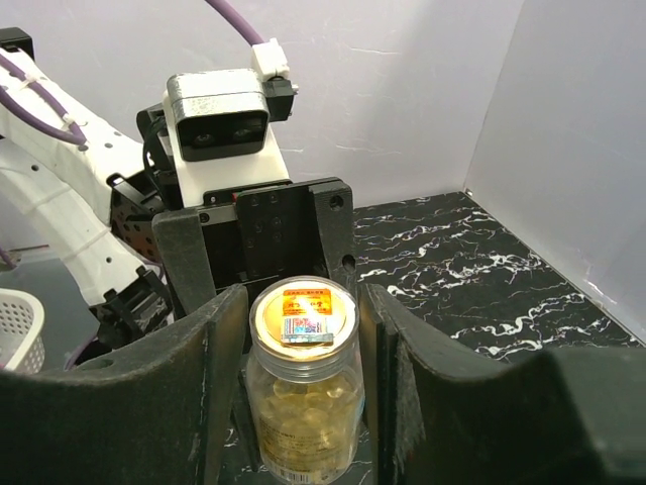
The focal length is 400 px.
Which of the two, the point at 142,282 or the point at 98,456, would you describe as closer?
the point at 98,456

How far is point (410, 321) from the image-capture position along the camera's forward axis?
0.333 feet

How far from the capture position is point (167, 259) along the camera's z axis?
0.607ft

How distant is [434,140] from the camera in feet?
2.976

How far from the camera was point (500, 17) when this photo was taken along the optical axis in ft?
2.539

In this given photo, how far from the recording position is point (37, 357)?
51.3cm

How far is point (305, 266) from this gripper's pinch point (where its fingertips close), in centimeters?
8.5

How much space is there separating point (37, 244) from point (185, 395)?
816mm

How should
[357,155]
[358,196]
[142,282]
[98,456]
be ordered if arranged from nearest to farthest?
[98,456] < [142,282] < [357,155] < [358,196]

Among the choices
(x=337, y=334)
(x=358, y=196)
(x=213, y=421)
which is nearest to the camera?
(x=213, y=421)

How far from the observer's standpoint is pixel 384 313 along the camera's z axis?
4.23 inches

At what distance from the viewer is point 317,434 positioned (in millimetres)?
156

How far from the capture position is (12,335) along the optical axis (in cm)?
54.9

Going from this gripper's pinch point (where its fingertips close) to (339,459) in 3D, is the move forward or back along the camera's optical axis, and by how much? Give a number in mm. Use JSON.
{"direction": "forward", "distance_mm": 26}

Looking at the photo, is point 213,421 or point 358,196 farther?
point 358,196

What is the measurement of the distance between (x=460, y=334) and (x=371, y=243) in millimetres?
256

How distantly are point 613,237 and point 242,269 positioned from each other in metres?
0.738

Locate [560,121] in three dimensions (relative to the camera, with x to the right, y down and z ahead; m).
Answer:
(0.456, -0.239, 0.756)

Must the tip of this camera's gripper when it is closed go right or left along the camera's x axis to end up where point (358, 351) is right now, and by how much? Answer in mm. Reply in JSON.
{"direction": "right", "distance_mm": 21}

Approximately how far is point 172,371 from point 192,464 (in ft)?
0.083

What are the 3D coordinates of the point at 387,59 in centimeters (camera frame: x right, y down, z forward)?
(11.9, -35.2, 74.3)

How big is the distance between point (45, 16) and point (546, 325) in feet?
2.897

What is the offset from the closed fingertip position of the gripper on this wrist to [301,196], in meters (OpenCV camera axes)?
(-0.004, -0.044, 0.066)

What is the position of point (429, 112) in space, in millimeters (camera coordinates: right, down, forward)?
(228, -288, 853)

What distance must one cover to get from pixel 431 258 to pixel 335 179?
0.600 metres

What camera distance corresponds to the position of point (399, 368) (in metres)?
0.080

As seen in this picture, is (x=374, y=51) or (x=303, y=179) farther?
(x=303, y=179)
